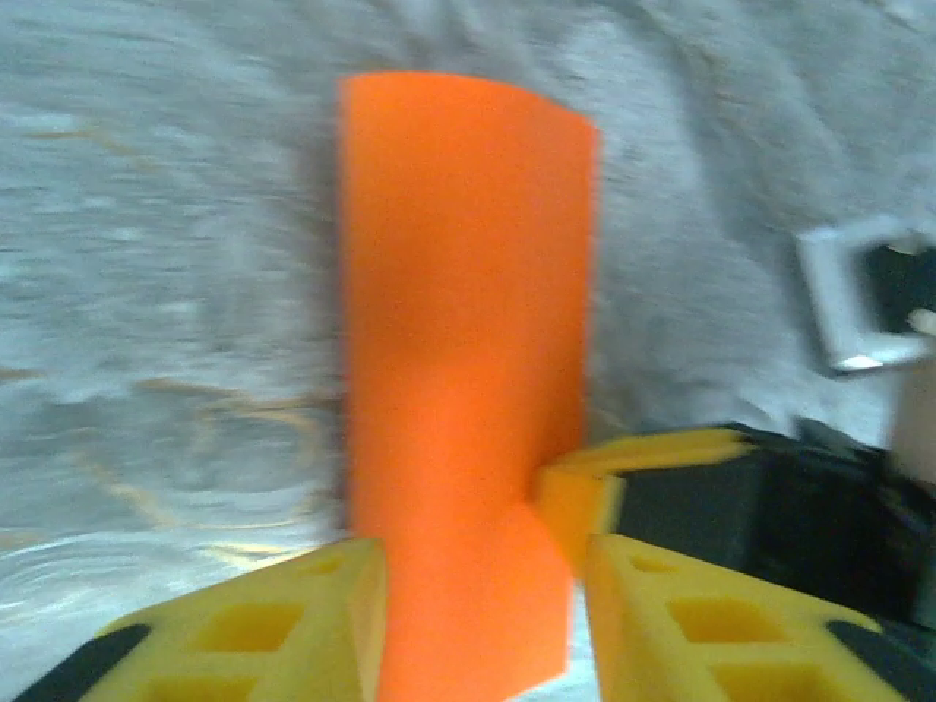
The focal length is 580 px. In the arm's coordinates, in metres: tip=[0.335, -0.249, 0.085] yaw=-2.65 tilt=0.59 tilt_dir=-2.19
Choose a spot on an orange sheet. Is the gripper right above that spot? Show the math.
Orange sheet: at (470, 171)
Going straight down, the gripper lands at: (348, 442)
Error right in the image: about 0.030 m
Error up in the image: about 0.069 m
Image right, in the arm's axes = (cos(yaw), sin(yaw)) = (cos(-2.65), sin(-2.65)) = (-0.882, -0.472)
Image up, in the arm's axes = (-sin(yaw), cos(yaw)) = (0.472, -0.882)
Move = error right * image right + error up * image up = 0.030 * (-0.882, -0.472) + 0.069 * (0.472, -0.882) = (0.006, -0.075) m
Target = tip + move = (0.335, -0.249) + (0.006, -0.075) = (0.341, -0.324) m
Length of the move = sqrt(0.006^2 + (-0.075)^2) = 0.075 m
Lined up (within 0.02 m)? 0.075 >= 0.02, so no
